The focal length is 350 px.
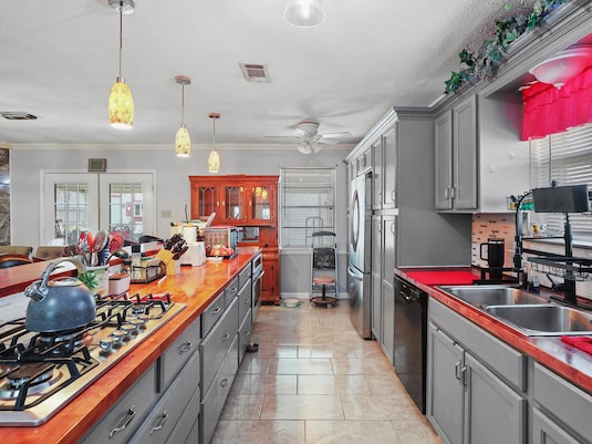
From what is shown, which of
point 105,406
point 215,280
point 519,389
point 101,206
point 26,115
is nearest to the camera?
point 105,406

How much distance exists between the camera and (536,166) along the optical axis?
92.4 inches

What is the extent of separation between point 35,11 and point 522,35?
2659 mm

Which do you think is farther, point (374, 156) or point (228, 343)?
point (374, 156)

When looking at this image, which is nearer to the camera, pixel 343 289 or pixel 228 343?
pixel 228 343

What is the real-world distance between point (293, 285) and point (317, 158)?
2.07 meters

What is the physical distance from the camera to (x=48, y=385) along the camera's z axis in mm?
851

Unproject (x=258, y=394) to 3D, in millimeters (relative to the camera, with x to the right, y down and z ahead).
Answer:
(-282, 1291, 2660)

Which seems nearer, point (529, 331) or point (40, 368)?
point (40, 368)

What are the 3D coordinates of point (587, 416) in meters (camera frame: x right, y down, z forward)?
(0.83, 0.56, 1.02)

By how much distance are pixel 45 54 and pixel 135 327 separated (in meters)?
2.34

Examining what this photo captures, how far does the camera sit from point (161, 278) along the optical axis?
2432mm

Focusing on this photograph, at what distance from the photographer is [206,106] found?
3.70 m

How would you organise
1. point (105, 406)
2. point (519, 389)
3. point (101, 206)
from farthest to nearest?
1. point (101, 206)
2. point (519, 389)
3. point (105, 406)

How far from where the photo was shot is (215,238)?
12.7 ft

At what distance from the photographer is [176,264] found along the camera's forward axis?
2.62 meters

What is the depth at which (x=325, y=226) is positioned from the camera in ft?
19.0

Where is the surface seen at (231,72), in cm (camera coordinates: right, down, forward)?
(-52, -121, 283)

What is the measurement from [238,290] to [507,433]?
2.04 metres

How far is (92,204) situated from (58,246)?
1443 millimetres

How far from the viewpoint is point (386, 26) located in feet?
7.01

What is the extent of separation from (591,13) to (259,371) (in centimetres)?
307

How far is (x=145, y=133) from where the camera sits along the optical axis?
16.1 feet
